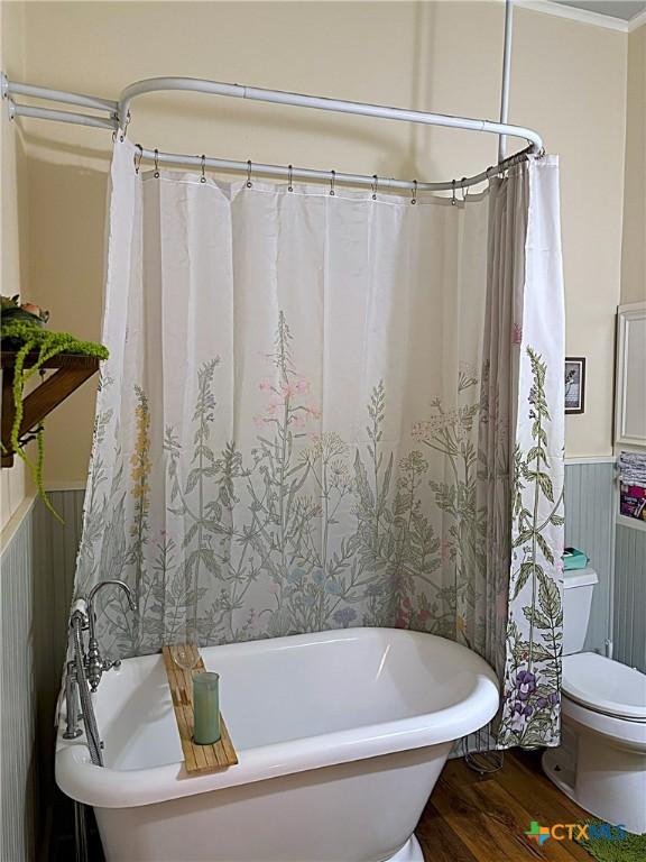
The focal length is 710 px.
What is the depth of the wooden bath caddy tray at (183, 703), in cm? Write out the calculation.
Endpoints: (187, 645), (212, 773)
True size ≈ 31.4 cm
Size in pixels = √((212 − 187)² + (773 − 645)²) = 130 px
Distance = focal length × true size ÷ size in pixels = 710 × 31.4 ÷ 130 = 171.5 cm
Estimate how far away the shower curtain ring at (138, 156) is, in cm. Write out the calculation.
Endpoints: (138, 143), (137, 173)
True size ≈ 9.1 cm
Size in pixels = √((138 − 137)² + (173 − 143)²) = 30 px
Distance = focal length × true size ÷ size in pixels = 710 × 9.1 ÷ 30 = 215.4 cm
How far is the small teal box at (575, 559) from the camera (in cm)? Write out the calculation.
Endpoints: (562, 560), (588, 560)
True size ≈ 10.3 cm
Size in pixels = 588 − 562 = 26 px
Distance = focal length × true size ÷ size in pixels = 710 × 10.3 ÷ 26 = 281.3 cm
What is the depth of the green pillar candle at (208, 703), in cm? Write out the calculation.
Endpoints: (206, 670), (206, 746)
True size ≈ 18.1 cm
Size in pixels = 746 − 670 = 76 px
Distance = focal length × true size ÷ size in pixels = 710 × 18.1 ÷ 76 = 169.1 cm
